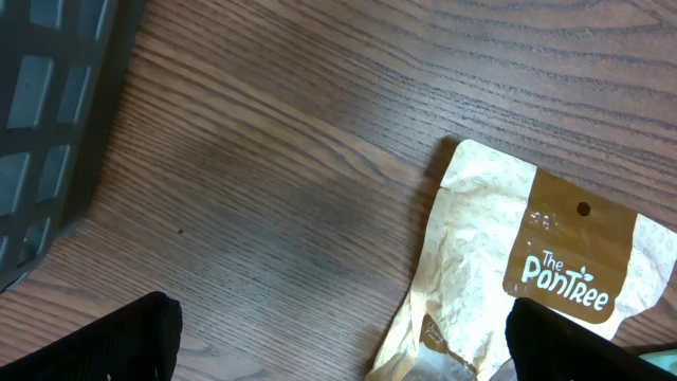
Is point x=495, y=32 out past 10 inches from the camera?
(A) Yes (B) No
(B) No

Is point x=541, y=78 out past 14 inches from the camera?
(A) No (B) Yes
(A) No

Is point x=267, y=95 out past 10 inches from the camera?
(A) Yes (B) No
(B) No

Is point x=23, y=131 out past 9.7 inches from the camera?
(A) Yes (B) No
(B) No

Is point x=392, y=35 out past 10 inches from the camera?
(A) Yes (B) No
(B) No

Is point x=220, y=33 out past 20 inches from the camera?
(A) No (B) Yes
(A) No

